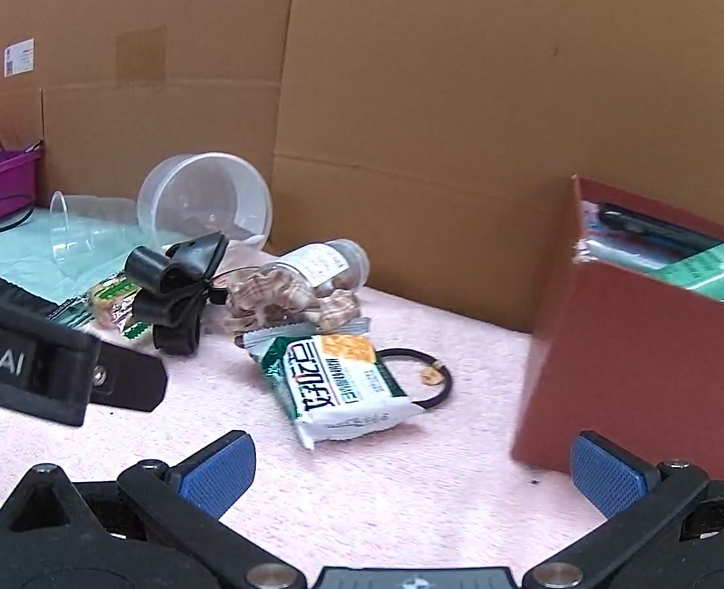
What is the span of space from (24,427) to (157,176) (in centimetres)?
21.0

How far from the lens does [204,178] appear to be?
326 mm

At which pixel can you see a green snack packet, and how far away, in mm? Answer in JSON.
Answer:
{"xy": [336, 389], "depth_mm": 216}

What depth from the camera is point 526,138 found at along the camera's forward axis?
0.31 metres

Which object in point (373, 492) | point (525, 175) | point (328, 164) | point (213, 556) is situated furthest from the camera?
point (328, 164)

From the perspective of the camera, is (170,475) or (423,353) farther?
(423,353)

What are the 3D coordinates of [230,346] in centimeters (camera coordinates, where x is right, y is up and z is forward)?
(-7.8, -3.0, 27.8)

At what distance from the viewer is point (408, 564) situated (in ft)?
0.52

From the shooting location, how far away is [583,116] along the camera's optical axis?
11.34 inches

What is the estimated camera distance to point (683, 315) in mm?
145

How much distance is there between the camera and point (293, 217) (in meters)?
0.40

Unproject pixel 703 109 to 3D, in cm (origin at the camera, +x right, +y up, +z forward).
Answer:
(22.5, 13.1, 25.2)

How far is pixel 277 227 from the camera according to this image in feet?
1.33

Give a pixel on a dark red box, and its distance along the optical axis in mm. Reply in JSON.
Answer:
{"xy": [695, 365], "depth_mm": 150}

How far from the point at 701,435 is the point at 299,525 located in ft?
0.55

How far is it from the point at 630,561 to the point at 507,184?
30.3cm

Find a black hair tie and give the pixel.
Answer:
[421,381]

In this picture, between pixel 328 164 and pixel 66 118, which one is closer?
pixel 328 164

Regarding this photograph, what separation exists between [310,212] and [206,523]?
33.8 centimetres

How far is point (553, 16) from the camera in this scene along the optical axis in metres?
0.27
